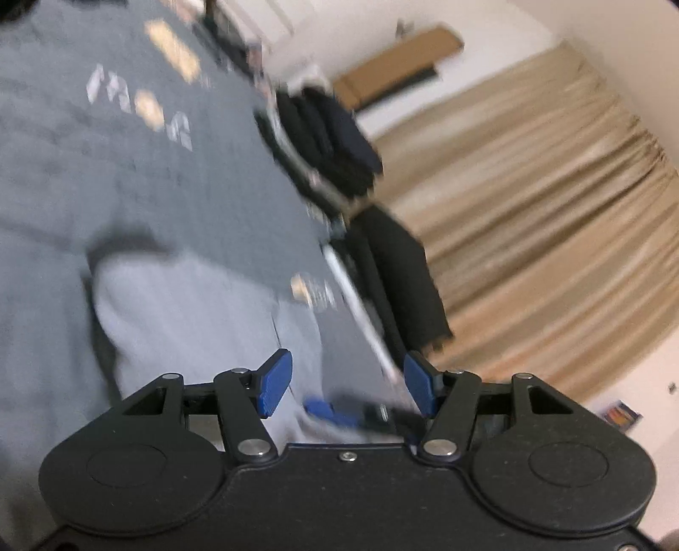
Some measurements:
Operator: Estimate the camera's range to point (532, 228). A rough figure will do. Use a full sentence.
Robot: From where the picture was taken, point (532, 228) is about 1.4m away.
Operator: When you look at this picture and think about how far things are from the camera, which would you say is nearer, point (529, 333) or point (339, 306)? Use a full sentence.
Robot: Of point (529, 333) and point (339, 306), nearest the camera position is point (339, 306).
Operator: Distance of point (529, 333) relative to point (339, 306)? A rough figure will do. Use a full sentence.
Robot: As the crow flies, point (339, 306) to point (529, 333) is 1.2m.
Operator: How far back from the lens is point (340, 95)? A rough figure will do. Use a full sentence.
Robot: Point (340, 95) is at a depth of 1.9m.
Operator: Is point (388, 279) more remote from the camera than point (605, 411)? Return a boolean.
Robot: False
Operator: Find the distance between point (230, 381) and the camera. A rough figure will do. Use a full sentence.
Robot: From the look of it, point (230, 381) is 0.1m from the camera.
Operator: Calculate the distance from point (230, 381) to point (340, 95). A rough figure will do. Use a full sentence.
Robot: As the crow flies, point (230, 381) to point (340, 95) is 2.2m.
